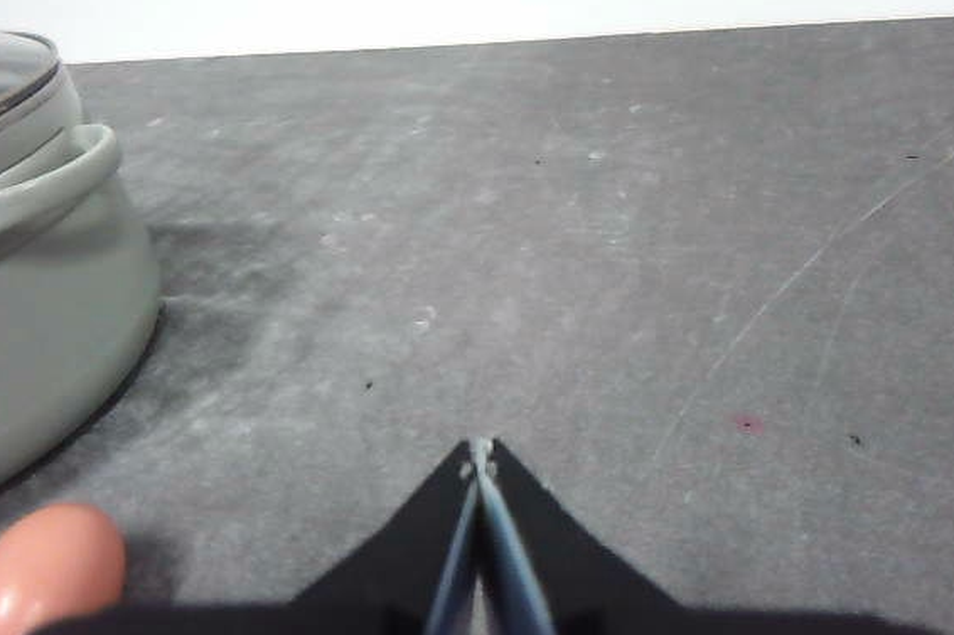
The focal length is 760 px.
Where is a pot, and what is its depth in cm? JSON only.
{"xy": [29, 332], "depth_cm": 28.1}
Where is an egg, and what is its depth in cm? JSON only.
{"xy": [42, 585], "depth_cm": 22.4}
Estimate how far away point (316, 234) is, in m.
0.462
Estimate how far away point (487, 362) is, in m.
0.339
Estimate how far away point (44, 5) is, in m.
0.875
